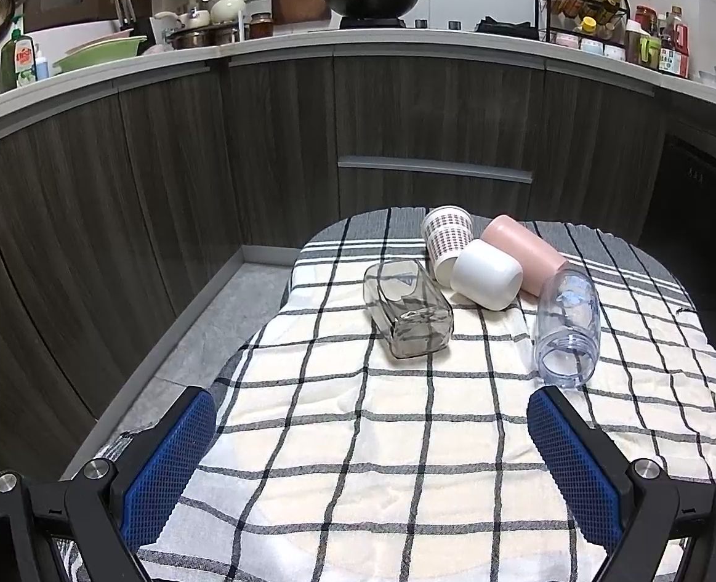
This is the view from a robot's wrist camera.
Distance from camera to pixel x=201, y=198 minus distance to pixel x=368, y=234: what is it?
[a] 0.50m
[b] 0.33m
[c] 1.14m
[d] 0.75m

a

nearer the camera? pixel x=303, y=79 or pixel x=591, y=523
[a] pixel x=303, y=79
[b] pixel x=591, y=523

b

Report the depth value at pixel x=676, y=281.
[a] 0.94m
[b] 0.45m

b

